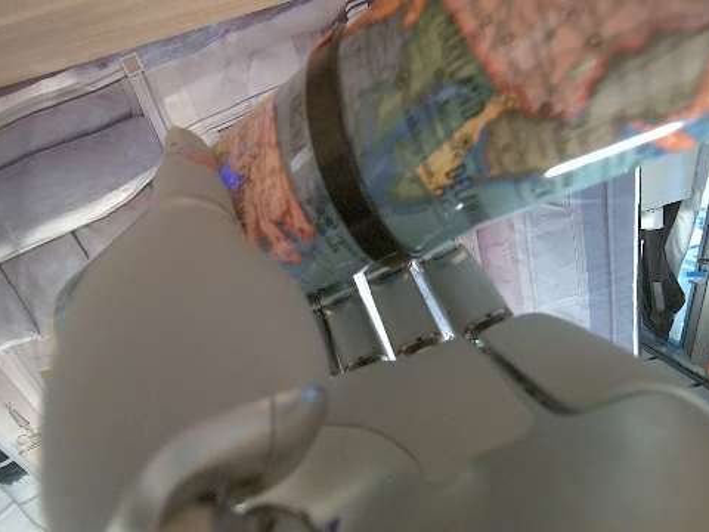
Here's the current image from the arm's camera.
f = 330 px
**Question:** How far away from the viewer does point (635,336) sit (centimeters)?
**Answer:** 77.6 cm.

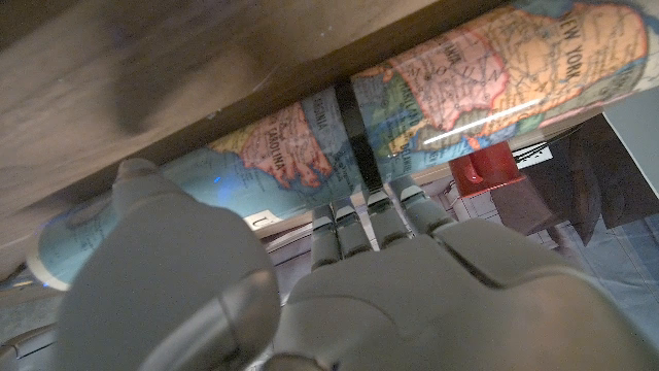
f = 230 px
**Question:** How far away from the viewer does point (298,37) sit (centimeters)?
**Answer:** 9.3 cm.

